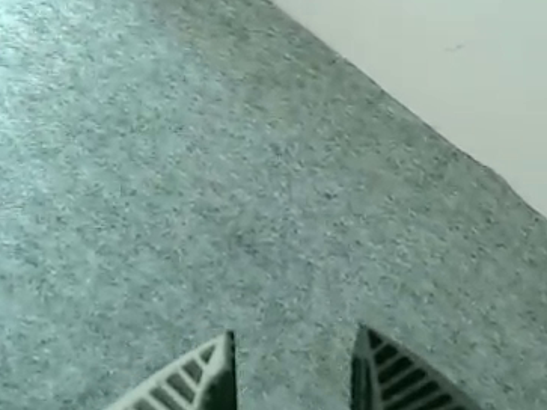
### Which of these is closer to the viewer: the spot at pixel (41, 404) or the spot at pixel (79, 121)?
The spot at pixel (41, 404)

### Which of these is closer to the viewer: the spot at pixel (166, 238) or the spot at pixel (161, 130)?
The spot at pixel (166, 238)

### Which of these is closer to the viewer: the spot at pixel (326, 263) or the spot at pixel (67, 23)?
The spot at pixel (326, 263)

